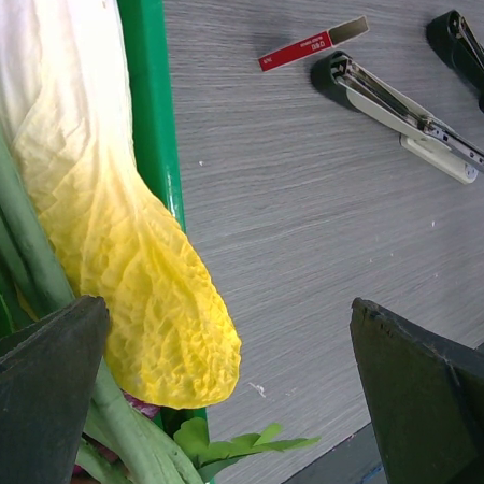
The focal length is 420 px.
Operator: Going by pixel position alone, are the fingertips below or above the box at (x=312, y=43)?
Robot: below
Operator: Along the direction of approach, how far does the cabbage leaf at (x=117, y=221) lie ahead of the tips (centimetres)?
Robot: approximately 3.7 centimetres
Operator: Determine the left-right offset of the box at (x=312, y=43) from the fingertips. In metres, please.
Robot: 0.053 metres right
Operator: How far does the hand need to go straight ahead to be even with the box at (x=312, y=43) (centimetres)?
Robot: approximately 19.4 centimetres
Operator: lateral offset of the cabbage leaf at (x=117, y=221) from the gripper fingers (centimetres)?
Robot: 4.4 centimetres left
